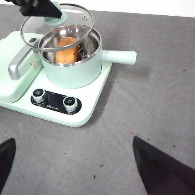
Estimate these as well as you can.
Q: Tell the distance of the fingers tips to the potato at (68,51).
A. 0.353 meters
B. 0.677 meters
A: A
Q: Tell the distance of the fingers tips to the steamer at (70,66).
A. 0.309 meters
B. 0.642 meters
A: A
